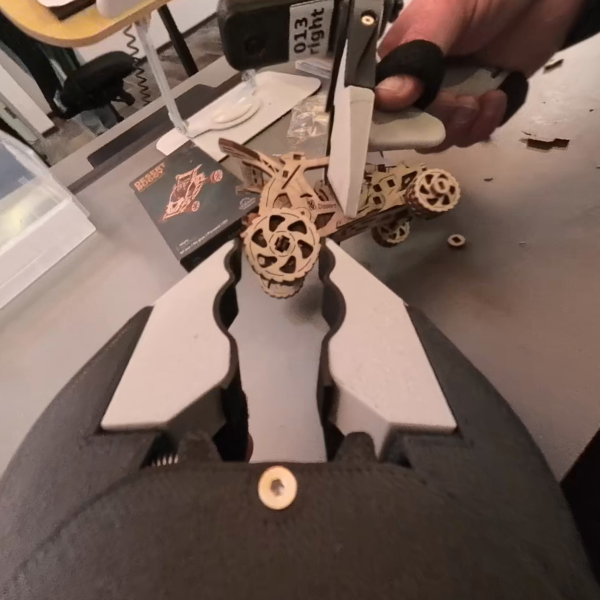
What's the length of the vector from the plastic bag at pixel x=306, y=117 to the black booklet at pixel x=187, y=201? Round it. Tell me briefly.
approx 17 cm
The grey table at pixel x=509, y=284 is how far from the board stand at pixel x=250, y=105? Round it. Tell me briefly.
Approximately 39 cm.
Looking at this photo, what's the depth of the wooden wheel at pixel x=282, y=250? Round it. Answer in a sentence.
The depth is 14 cm.
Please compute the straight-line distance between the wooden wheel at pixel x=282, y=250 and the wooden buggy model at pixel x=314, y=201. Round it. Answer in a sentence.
I get 4 cm.
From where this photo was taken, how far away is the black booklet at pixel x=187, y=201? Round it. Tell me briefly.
Maybe 29 cm.
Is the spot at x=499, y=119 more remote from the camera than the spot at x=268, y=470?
Yep
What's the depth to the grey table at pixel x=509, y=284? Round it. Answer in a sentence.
That's 19 cm.
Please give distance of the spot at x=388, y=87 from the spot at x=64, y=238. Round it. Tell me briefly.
Straight line: 37 cm.
